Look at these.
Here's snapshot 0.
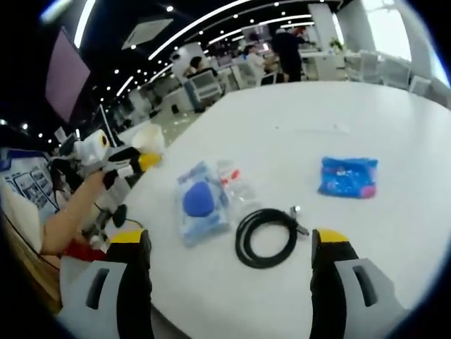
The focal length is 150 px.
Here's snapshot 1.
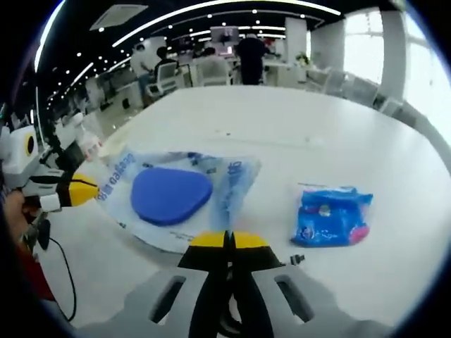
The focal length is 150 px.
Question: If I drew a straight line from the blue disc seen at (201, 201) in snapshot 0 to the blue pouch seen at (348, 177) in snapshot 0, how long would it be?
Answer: I'd say 322 mm.

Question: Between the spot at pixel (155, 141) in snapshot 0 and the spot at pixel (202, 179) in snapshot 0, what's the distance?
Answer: Close to 171 mm.

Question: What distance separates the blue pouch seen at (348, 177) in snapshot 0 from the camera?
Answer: About 221 mm from the camera.

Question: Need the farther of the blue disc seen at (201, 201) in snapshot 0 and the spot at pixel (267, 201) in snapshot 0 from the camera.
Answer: The blue disc seen at (201, 201) in snapshot 0 is the farther one.

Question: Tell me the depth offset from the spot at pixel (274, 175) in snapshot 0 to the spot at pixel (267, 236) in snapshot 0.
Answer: Around -96 mm, I think.

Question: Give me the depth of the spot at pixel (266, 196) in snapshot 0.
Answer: It's 295 mm away.

